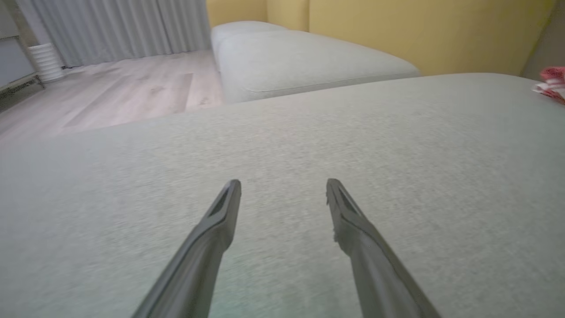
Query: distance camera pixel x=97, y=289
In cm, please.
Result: 11.9
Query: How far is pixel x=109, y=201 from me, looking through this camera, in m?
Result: 0.172
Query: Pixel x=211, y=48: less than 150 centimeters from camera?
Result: no
